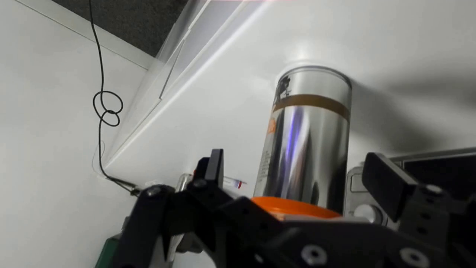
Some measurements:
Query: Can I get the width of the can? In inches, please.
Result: 2.7 in
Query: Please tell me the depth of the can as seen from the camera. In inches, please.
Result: 7.8 in
